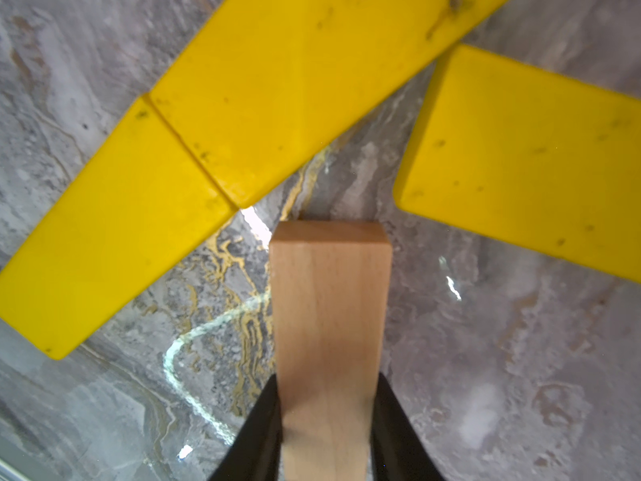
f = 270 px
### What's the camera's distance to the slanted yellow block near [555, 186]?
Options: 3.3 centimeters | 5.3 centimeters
5.3 centimeters

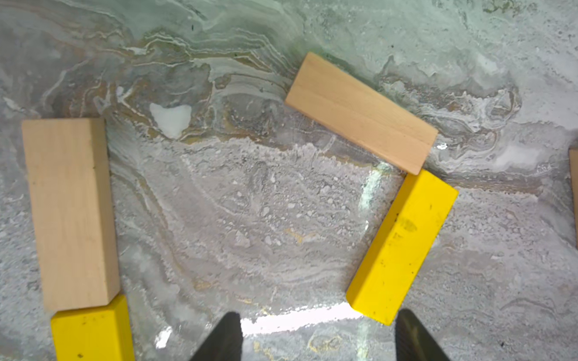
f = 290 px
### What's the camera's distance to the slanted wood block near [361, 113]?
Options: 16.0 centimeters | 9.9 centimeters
16.0 centimeters

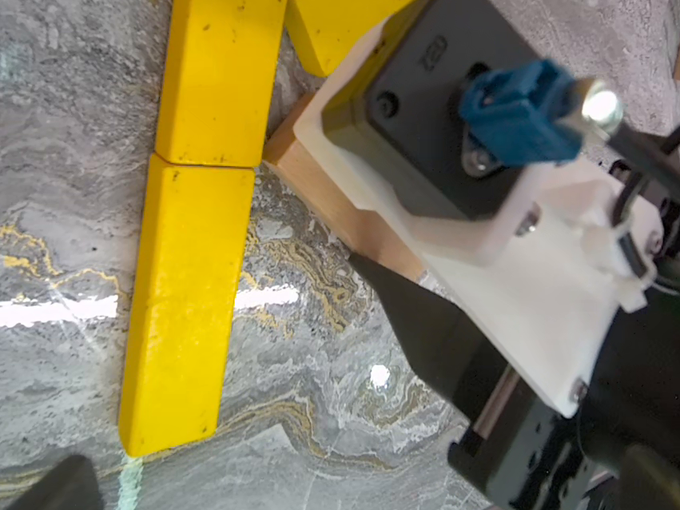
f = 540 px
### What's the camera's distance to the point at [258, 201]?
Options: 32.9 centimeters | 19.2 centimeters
19.2 centimeters

